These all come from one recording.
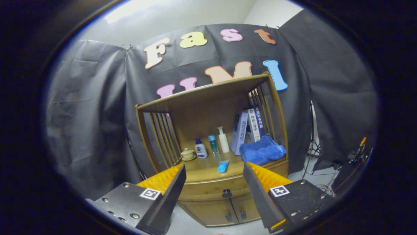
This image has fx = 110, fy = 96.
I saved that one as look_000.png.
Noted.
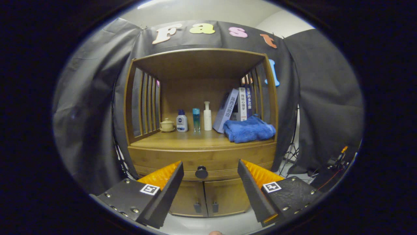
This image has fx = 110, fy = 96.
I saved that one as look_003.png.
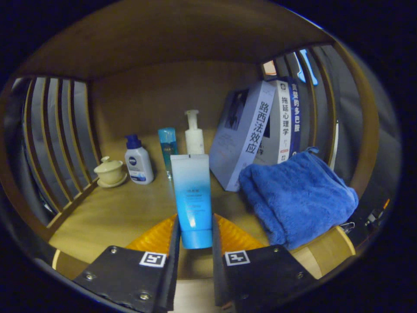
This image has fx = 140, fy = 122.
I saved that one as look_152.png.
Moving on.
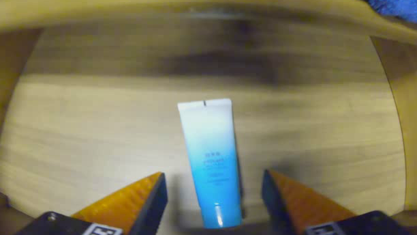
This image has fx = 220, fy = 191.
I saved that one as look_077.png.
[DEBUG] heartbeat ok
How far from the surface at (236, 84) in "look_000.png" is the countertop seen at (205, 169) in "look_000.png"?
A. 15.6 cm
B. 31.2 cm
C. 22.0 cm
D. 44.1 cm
D
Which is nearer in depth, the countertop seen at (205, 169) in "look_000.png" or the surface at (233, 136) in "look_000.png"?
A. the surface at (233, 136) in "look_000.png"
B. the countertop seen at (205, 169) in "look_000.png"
B
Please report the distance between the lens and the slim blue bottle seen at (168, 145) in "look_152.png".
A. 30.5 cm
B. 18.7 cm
A
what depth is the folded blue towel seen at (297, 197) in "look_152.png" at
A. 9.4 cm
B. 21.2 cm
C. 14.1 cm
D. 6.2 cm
C
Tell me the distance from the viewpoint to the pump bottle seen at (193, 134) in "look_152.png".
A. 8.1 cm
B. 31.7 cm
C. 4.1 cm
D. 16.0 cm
B
